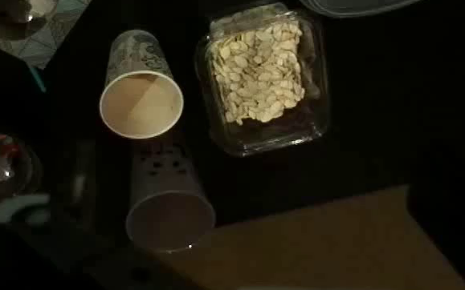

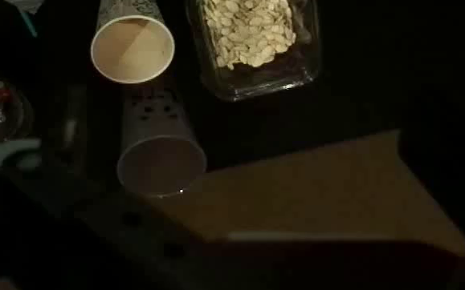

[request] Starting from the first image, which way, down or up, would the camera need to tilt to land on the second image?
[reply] Down.
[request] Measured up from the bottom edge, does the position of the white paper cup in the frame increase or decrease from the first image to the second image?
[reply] Increase.
